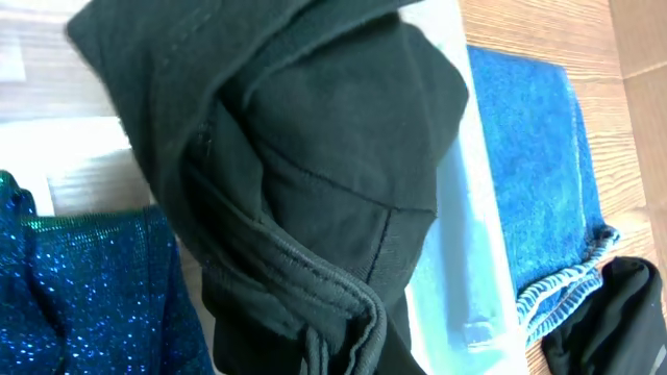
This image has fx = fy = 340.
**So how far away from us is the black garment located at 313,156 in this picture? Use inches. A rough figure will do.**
3 inches

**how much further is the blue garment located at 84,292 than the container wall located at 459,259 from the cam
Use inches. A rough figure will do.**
1 inch

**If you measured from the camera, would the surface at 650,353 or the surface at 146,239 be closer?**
The surface at 146,239

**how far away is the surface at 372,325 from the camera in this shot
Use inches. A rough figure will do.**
3 inches

